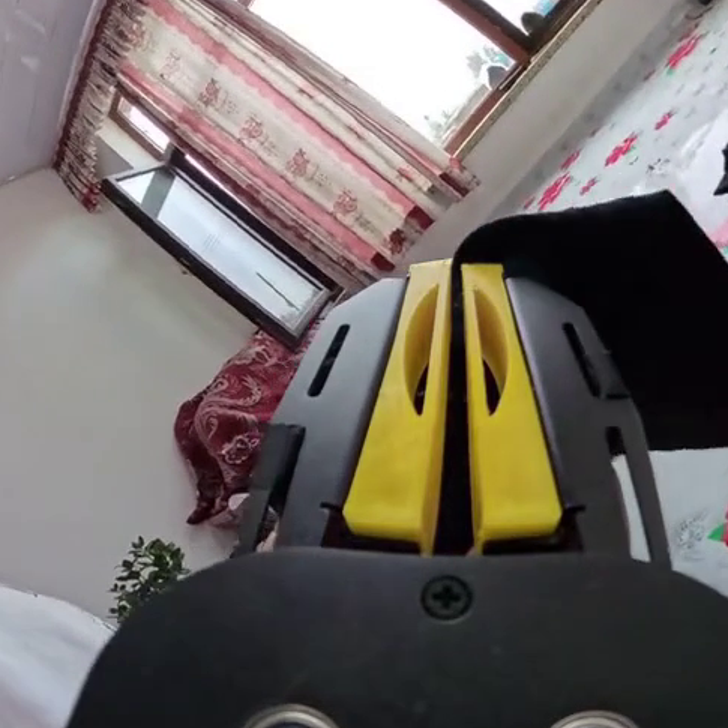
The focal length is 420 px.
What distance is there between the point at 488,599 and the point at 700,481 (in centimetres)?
53.9

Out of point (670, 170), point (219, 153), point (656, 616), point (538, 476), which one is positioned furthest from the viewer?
point (219, 153)

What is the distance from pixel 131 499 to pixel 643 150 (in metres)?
2.891

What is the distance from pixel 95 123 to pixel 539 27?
9.599ft

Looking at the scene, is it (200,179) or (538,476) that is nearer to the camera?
(538,476)

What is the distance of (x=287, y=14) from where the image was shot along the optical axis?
6.047ft

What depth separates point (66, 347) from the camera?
7.731 ft

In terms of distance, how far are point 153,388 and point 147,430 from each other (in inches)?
10.99

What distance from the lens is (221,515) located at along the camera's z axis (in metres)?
2.238

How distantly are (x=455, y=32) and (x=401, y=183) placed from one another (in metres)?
0.901

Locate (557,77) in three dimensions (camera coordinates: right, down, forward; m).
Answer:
(0.899, -1.330, 1.522)

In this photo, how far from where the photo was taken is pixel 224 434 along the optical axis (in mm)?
2184

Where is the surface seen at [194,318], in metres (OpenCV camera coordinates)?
(-1.220, -0.281, 2.912)

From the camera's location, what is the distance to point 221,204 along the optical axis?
111.28 inches

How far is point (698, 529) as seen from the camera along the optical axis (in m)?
0.374

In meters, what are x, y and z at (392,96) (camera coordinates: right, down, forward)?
(0.122, -1.456, 1.998)

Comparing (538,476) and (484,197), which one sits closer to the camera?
(538,476)

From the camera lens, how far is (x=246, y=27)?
178.4 cm

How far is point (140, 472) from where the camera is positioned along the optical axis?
2313 millimetres

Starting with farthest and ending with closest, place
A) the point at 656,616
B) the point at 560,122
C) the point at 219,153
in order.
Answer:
the point at 219,153
the point at 560,122
the point at 656,616

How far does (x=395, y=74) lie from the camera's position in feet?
6.299

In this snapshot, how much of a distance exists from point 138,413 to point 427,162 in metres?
2.241

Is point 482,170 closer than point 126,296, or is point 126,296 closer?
point 482,170
